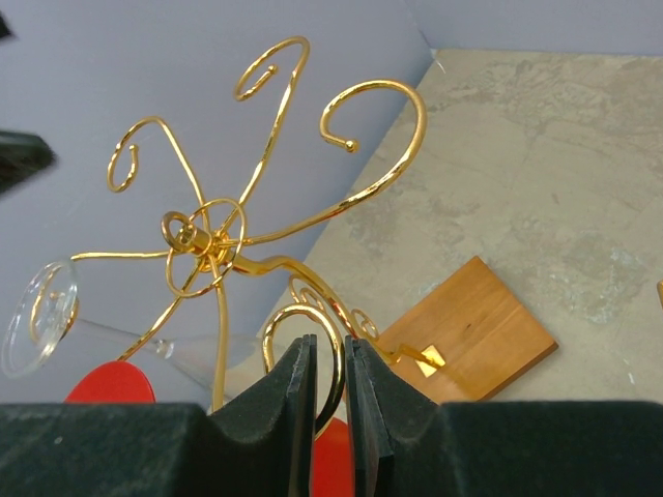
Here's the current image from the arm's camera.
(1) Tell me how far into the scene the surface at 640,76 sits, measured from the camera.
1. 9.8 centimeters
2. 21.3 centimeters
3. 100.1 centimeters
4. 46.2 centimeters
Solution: 4. 46.2 centimeters
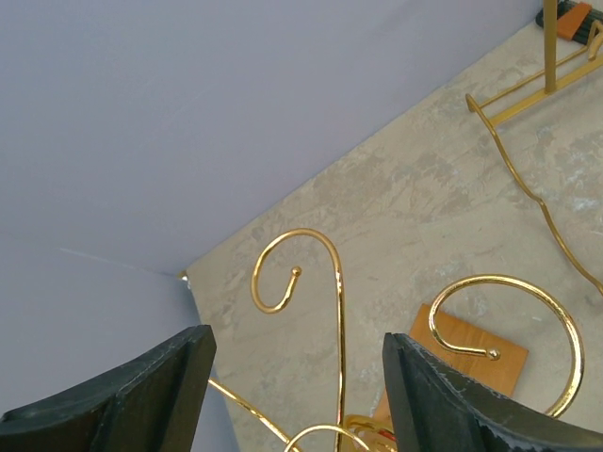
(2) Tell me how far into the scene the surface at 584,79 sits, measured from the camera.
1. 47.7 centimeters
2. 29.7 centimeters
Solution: 1. 47.7 centimeters
